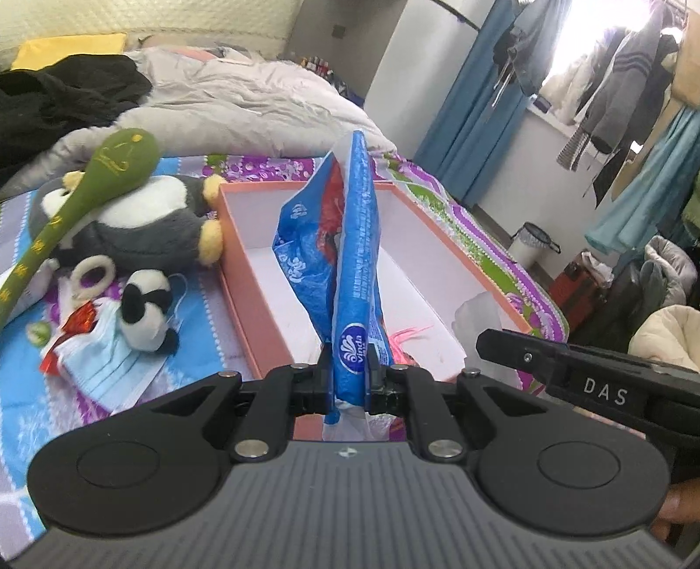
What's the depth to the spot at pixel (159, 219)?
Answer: 13.5 inches
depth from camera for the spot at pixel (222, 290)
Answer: 16.5 inches
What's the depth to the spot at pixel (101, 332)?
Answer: 10.7 inches
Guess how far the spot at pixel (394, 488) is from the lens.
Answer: 1.9 inches
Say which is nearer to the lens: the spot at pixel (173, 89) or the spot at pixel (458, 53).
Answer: the spot at pixel (173, 89)
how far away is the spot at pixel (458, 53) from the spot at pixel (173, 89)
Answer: 78.4 inches
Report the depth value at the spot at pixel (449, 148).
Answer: 90.8 inches
